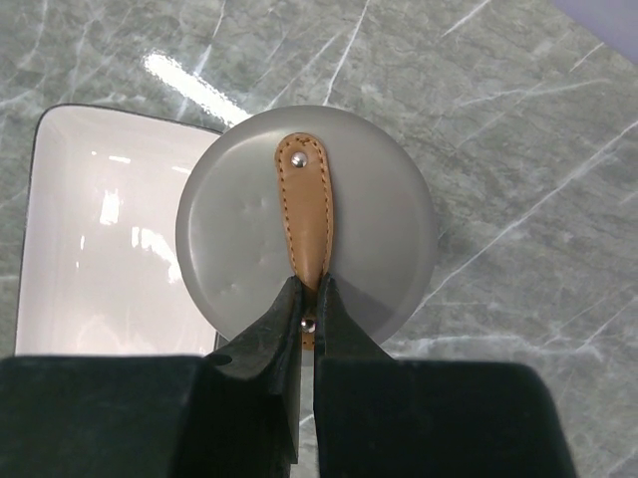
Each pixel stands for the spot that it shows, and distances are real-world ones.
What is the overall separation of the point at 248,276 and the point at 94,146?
0.211 meters

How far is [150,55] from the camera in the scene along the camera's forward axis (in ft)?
0.983

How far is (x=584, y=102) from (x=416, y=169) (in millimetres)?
233

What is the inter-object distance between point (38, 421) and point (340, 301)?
0.292 ft

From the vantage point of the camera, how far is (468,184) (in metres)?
0.307

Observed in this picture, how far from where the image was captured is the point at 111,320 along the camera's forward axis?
0.316m

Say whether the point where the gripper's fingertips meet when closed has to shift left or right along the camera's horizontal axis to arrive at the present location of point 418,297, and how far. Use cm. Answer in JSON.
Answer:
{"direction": "right", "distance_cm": 4.2}

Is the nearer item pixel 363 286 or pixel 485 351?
pixel 363 286

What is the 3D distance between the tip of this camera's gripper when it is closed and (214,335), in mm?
178

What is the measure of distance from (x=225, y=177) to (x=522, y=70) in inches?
10.27

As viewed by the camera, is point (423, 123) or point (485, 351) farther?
point (485, 351)

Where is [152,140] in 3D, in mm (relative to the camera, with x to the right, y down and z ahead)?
(-127, -70, 284)

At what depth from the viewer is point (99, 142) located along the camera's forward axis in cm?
28.6

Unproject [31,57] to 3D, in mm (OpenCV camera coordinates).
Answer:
(-229, -140, 302)

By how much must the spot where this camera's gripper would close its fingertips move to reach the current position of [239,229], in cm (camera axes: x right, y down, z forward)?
(-2.8, -2.1, 0.1)

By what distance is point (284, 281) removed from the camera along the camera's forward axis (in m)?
0.153

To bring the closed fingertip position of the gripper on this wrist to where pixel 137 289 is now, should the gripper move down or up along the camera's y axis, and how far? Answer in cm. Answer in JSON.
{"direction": "down", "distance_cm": 2.3}

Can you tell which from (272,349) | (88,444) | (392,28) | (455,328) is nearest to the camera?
(88,444)

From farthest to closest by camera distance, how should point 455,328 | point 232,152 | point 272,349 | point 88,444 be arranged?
1. point 455,328
2. point 232,152
3. point 272,349
4. point 88,444

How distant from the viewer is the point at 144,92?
0.995 ft

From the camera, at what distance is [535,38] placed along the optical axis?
0.959 feet

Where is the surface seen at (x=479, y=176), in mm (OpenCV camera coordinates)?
(120, -47, 306)

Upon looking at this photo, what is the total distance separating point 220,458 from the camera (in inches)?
1.58

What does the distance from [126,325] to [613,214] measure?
1.315 ft

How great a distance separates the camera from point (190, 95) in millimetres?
303

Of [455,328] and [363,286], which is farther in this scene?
[455,328]

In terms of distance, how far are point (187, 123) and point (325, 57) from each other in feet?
0.388
